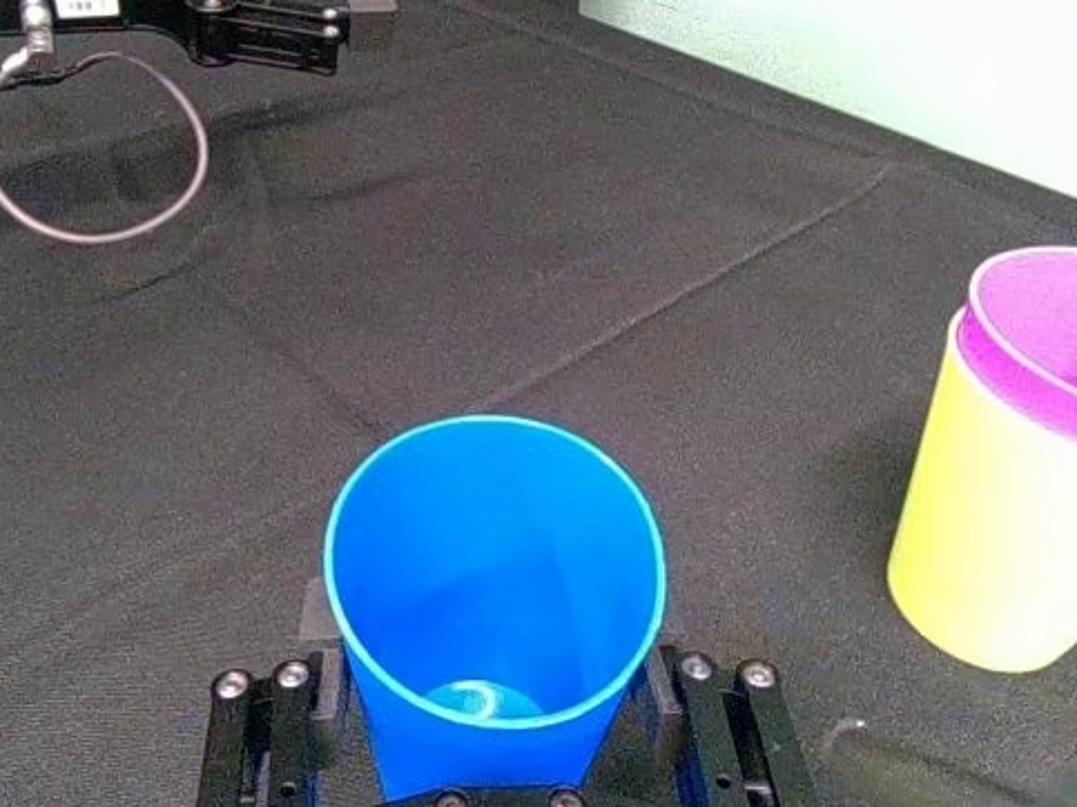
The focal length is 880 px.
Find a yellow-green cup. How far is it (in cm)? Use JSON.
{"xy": [1011, 549], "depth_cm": 19.5}
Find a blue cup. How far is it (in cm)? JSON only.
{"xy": [491, 582], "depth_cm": 18.9}
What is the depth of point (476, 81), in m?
0.53
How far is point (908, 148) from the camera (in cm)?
44.5
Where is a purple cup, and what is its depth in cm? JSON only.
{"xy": [1058, 317], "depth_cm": 21.2}
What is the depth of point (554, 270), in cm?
36.8
